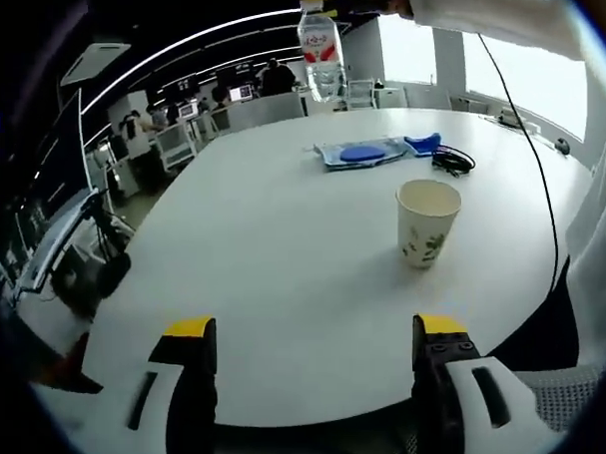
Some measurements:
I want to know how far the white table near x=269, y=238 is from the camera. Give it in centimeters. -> Maybe 29.3 centimeters.
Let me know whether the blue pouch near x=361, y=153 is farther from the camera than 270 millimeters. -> Yes.
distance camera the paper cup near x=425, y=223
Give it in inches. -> Approximately 6.5 inches.
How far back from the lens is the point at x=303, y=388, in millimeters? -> I'd say 137 millimeters.
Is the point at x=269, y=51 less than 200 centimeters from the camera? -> No.
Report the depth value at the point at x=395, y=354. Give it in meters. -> Roughly 0.144 meters.
